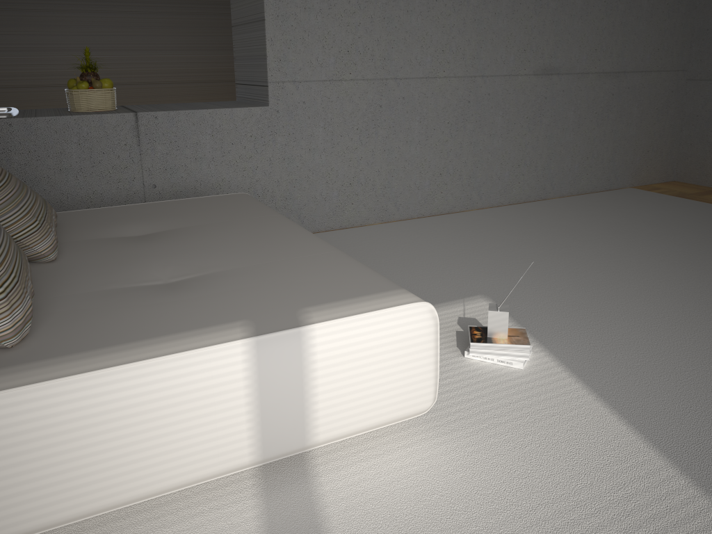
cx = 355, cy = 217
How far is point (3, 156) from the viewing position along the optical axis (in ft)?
12.6

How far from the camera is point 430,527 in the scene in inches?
70.5

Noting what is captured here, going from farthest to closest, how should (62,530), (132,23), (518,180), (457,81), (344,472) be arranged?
(132,23) > (518,180) > (457,81) > (344,472) > (62,530)

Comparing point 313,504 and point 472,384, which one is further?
point 472,384

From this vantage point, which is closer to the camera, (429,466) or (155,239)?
(429,466)

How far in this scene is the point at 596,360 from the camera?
9.07 feet

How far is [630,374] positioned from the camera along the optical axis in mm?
2639

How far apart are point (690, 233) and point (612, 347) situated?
2.34 m

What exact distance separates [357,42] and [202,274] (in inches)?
113

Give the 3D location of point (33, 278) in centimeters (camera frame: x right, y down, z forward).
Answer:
(-126, 24, 239)

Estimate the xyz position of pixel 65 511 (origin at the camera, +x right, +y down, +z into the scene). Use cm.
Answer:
(-79, 80, 167)

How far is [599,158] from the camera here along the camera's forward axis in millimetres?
6183

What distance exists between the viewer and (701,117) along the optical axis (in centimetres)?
642

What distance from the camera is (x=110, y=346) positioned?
1801 mm

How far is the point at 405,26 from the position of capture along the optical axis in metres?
4.90

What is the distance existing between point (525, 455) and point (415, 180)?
334 cm

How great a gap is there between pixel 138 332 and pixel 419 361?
928 mm

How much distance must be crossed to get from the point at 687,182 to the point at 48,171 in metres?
6.18

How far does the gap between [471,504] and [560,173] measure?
4619mm

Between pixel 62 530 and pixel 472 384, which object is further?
pixel 472 384

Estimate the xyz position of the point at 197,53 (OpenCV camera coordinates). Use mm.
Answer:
(-2100, -2177, 8161)

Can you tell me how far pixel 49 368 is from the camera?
1.68 m

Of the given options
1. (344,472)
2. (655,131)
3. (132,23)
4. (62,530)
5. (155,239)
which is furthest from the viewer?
(132,23)
